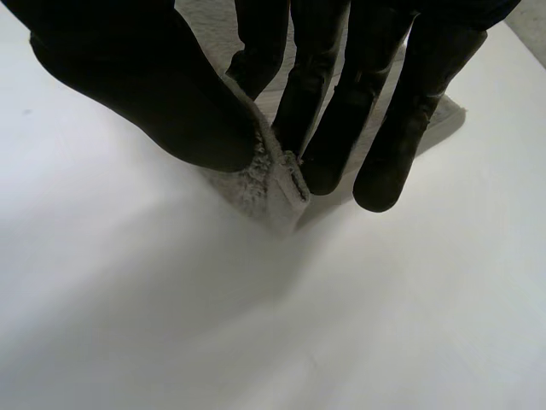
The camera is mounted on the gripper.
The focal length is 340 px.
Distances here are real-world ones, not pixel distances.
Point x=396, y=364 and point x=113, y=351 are 18.7 cm apart.
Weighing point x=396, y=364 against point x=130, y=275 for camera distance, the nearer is point x=130, y=275.
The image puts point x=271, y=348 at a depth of 21.1 cm.
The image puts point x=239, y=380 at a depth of 19.8 cm.
